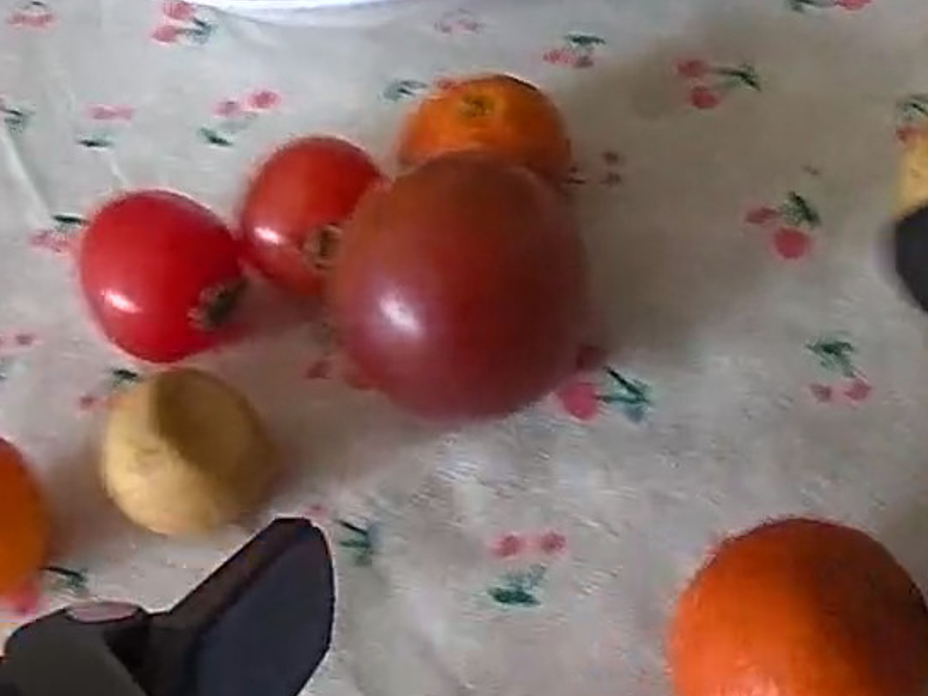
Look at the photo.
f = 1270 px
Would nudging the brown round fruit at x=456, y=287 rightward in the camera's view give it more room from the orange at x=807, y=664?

no

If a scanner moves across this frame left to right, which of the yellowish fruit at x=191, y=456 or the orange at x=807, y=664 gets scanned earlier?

the yellowish fruit

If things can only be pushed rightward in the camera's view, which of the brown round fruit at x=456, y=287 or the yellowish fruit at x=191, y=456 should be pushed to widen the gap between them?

the brown round fruit

